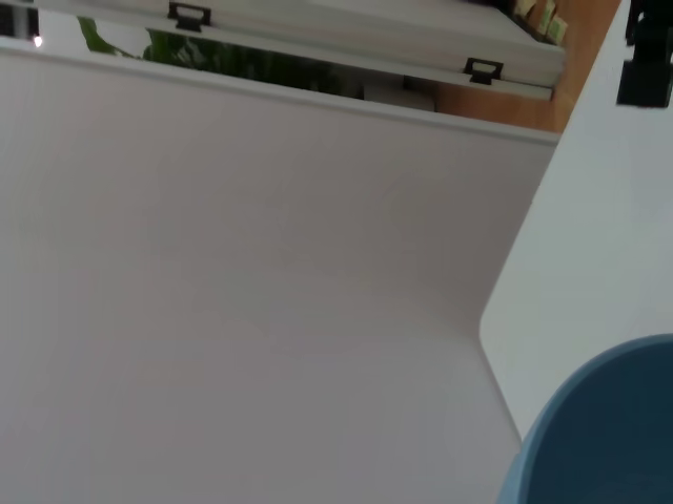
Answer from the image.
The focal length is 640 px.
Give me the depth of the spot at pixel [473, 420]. 609mm
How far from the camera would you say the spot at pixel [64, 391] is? 534mm
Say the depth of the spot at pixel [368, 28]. 1981mm
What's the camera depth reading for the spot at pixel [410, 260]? 817mm
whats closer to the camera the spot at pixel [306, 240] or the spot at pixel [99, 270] the spot at pixel [99, 270]
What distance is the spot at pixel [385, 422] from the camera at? 581mm
